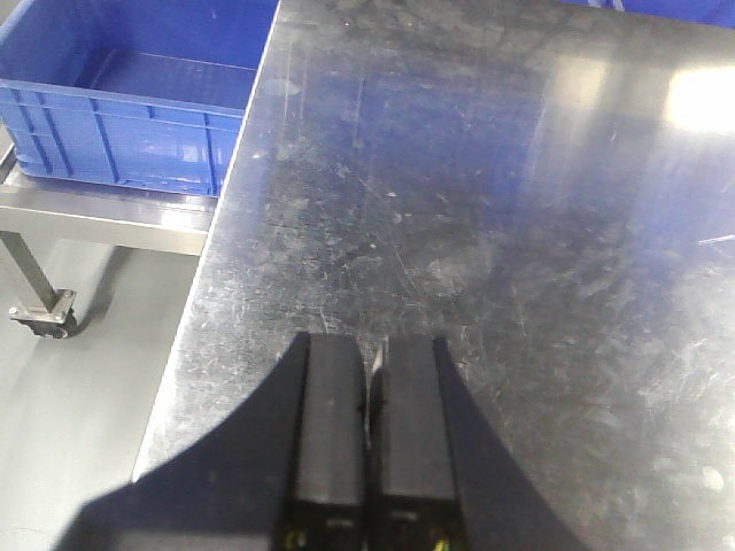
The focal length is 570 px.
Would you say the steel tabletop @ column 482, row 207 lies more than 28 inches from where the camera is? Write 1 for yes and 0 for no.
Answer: 0
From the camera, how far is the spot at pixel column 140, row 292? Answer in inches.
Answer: 48.5
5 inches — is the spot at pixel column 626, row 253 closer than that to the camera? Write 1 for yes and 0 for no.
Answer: 0
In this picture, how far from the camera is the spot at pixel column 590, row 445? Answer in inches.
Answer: 10.0
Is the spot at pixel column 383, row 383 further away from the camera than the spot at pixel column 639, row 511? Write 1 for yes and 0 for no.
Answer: 0
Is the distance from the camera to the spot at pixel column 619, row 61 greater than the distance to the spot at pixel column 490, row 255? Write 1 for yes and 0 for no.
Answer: 1
